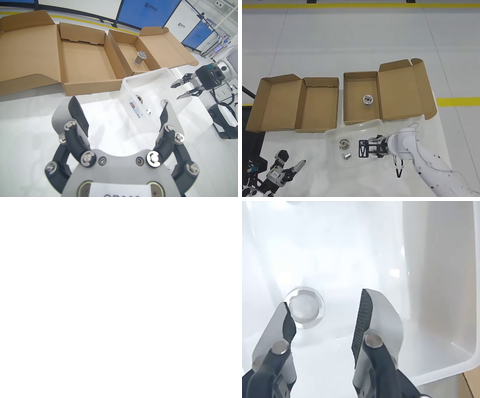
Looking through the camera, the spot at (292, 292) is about 8 inches away.
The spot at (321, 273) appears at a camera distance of 8 inches.
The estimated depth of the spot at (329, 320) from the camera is 9 inches.
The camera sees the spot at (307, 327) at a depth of 8 inches.
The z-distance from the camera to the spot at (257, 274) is 7 inches.
